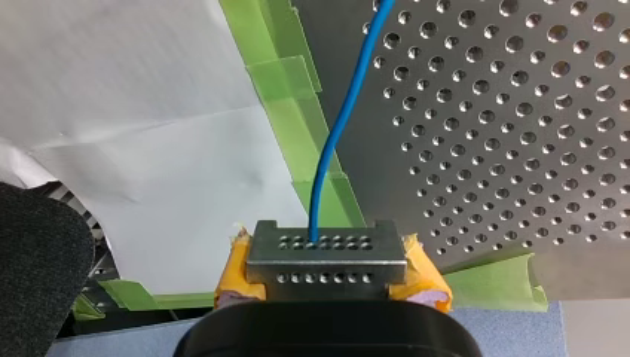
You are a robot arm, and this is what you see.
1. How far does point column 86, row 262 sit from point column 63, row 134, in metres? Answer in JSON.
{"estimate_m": 0.129}
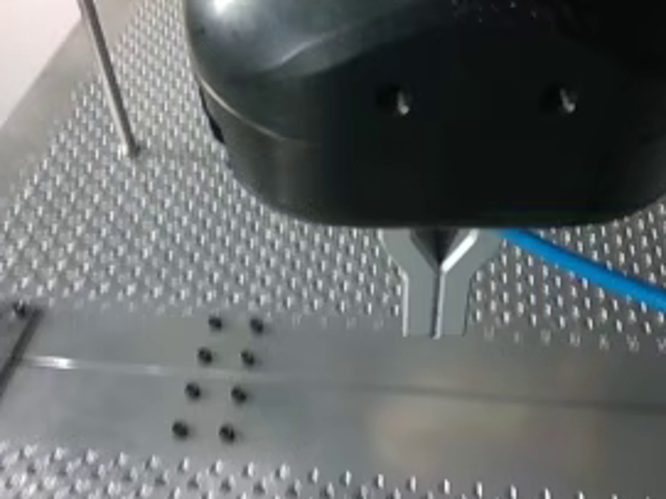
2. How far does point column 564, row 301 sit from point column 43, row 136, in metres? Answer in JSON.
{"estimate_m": 0.487}
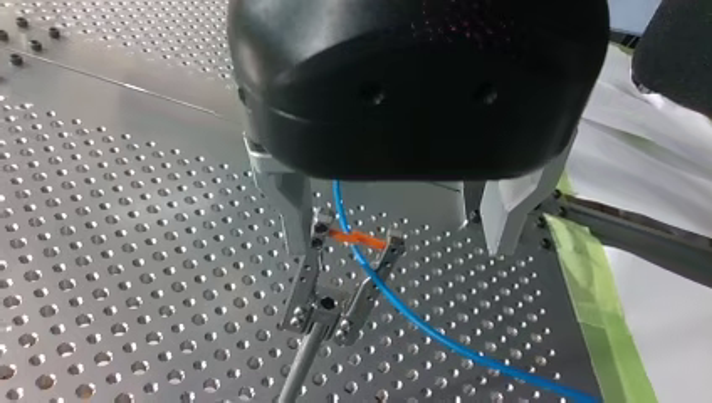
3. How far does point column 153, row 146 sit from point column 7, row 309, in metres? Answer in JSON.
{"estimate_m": 0.173}
